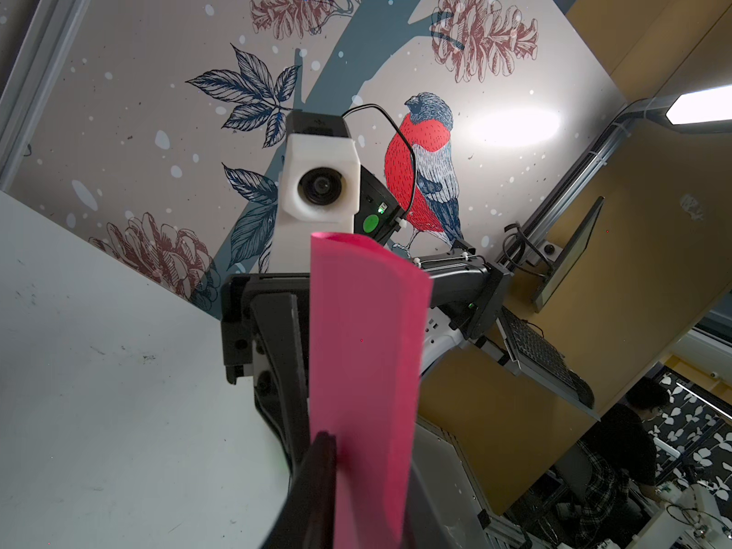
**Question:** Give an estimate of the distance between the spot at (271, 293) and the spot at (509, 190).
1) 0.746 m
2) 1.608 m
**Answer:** 1) 0.746 m

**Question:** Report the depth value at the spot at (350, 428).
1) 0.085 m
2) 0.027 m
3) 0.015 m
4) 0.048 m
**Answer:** 1) 0.085 m

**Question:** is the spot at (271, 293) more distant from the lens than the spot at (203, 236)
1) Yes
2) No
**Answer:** 2) No

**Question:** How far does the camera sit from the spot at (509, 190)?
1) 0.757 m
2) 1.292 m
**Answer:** 1) 0.757 m

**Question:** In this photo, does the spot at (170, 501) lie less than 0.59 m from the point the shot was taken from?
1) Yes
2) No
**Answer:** 1) Yes

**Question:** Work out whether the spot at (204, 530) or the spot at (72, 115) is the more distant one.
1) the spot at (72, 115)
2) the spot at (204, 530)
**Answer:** 1) the spot at (72, 115)

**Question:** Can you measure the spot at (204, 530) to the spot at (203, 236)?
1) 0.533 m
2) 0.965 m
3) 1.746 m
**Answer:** 1) 0.533 m

